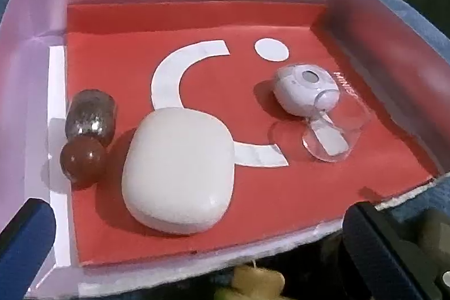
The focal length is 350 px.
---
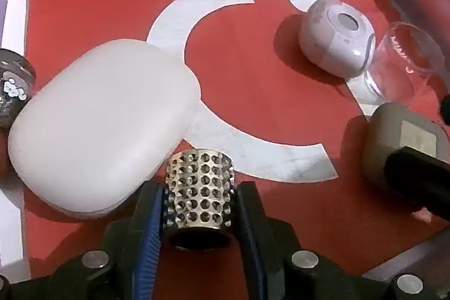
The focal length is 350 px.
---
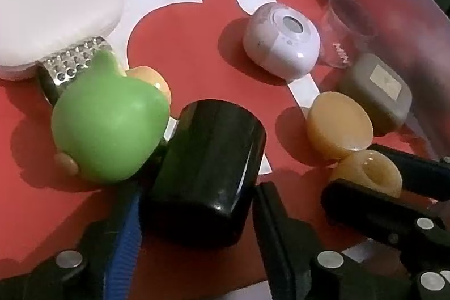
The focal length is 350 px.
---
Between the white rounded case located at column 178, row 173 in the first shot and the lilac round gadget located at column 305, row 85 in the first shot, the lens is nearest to the white rounded case.
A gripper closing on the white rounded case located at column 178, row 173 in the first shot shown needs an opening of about 58 mm.
